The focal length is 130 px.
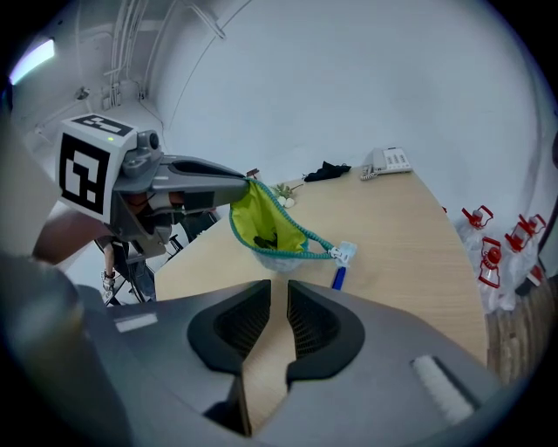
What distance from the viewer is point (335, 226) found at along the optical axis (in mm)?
324

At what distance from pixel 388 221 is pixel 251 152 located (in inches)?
39.87

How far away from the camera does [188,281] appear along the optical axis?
358 millimetres

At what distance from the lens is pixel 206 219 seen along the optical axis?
179.7 cm

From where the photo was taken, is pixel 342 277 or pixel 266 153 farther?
pixel 266 153

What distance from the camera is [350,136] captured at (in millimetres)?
585

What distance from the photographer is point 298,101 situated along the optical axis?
0.598 meters

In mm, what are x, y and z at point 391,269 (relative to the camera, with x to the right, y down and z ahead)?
(181, 81, 170)

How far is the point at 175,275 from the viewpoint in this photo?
0.424 meters

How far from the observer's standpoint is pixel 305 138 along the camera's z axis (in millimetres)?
715

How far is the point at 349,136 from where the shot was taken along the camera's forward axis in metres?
0.587

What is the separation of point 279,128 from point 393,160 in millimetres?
673

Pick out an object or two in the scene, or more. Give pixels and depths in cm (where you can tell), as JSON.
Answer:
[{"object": "counter", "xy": [410, 237]}, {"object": "pencil pouch", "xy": [262, 219]}, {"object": "telephone", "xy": [388, 160], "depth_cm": 44.9}]

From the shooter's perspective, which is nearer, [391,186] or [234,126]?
[391,186]

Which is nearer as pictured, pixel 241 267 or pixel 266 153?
pixel 241 267

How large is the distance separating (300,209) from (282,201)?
0.089m

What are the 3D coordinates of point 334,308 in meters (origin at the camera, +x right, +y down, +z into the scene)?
(0.030, 0.050, 0.062)

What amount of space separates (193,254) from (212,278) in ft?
0.900
